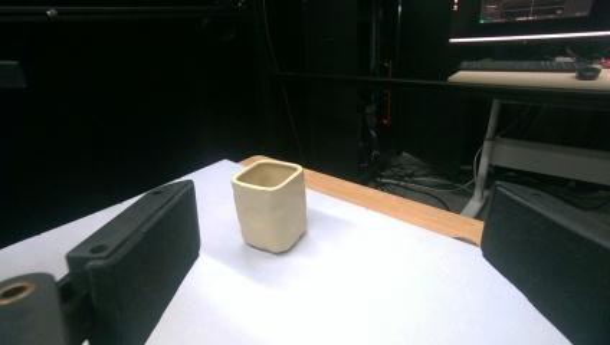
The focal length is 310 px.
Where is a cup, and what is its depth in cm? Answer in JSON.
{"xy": [268, 219], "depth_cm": 40.8}
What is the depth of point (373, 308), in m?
0.35
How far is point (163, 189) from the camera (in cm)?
8.7
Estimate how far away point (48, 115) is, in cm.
87.3
